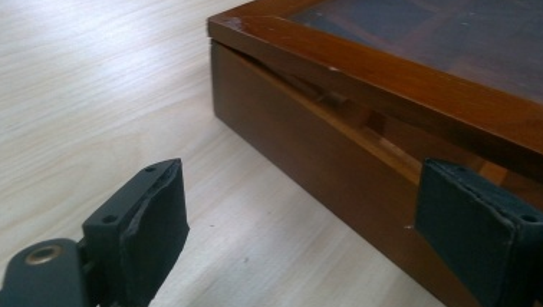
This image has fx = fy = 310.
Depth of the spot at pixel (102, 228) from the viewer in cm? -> It's roughly 6 cm from the lens.
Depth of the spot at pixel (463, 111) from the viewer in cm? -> It's roughly 8 cm from the lens.
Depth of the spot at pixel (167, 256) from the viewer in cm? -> It's roughly 8 cm from the lens.
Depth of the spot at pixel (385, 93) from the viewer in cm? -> It's roughly 11 cm from the lens.
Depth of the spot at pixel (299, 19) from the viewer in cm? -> It's roughly 16 cm from the lens.
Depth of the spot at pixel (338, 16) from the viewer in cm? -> It's roughly 17 cm from the lens.
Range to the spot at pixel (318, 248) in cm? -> 15 cm or so.
